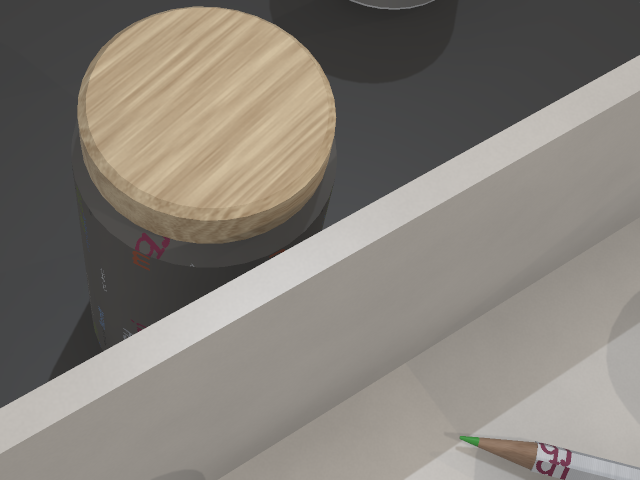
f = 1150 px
The actual distance between the surface at column 481, row 471 and the surface at column 603, row 254 is close to 9 centimetres.
Measured from the camera, the jar seen at column 195, row 160 is 26 centimetres away.
Checking the surface at column 112, row 479 against the surface at column 481, row 471, the farther from the camera turns out to be the surface at column 481, row 471.
The image puts the surface at column 210, row 67 at a depth of 27 centimetres.
The estimated depth of the surface at column 349, row 451 from the camera is 35 centimetres.
